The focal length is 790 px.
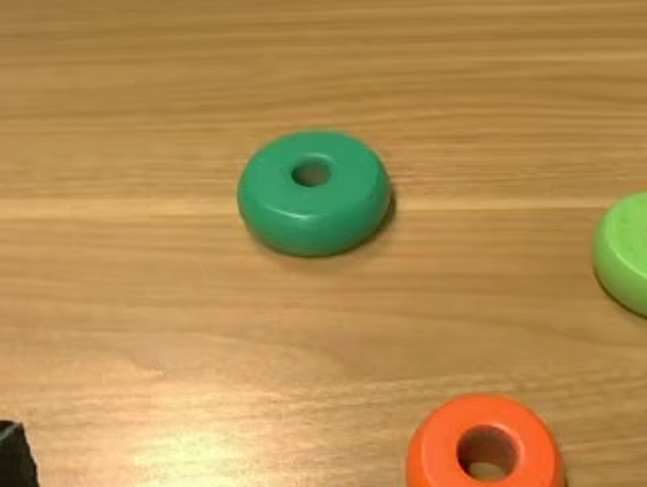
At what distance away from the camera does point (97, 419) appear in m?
0.252

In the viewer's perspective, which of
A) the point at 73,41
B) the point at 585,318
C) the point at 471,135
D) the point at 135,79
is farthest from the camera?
the point at 73,41

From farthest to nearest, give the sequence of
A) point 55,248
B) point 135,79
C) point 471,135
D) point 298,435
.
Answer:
point 135,79, point 471,135, point 55,248, point 298,435

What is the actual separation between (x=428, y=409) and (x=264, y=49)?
22.4cm

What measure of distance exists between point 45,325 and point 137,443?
2.44 inches

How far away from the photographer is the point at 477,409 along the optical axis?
222 mm

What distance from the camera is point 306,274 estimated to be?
0.950 ft

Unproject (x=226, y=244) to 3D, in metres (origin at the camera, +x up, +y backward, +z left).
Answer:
(0.000, -0.303, 0.036)

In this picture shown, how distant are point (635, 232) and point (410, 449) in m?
0.115

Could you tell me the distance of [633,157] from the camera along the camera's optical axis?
0.323 metres

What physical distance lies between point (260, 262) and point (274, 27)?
0.169 metres

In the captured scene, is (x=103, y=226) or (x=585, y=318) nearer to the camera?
(x=585, y=318)

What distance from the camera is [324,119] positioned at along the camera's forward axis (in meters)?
0.355

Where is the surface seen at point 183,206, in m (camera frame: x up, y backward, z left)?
(0.015, -0.320, 0.055)

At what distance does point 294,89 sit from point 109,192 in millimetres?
99

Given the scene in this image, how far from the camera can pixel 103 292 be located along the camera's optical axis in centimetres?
29.0

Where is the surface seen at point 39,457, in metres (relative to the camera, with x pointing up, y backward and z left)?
(-0.063, -0.245, 0.084)

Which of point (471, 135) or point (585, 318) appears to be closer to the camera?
point (585, 318)

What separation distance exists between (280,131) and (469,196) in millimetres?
91

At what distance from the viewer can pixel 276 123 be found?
354 millimetres

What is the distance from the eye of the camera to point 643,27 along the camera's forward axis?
0.396 meters

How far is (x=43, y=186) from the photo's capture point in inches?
13.10

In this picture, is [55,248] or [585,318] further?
[55,248]
